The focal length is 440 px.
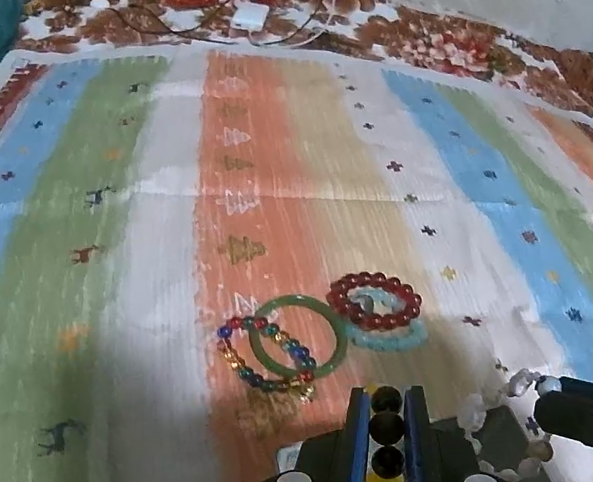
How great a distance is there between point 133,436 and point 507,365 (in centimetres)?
28.9

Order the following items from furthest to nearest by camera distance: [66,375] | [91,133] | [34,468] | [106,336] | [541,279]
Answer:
[91,133] → [541,279] → [106,336] → [66,375] → [34,468]

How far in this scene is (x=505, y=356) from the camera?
0.324 meters

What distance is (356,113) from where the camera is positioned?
2.045ft

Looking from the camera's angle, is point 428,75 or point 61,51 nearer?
point 61,51

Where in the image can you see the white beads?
(508, 420)

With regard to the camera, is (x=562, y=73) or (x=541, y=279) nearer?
(x=541, y=279)

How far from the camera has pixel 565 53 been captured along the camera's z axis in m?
1.036

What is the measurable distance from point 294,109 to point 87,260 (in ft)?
1.200

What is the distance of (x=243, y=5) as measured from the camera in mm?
892

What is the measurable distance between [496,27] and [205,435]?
1258mm

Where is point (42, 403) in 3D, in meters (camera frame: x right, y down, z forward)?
(-0.177, 0.099, 0.243)

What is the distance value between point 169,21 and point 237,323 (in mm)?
745

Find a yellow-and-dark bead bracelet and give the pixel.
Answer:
(386, 453)

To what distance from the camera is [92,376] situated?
0.874 ft

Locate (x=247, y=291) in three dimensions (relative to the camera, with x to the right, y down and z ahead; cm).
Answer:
(-4.0, 4.0, 34.5)

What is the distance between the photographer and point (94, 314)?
305mm

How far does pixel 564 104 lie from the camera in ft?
3.048

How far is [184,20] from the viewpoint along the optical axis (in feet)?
2.665
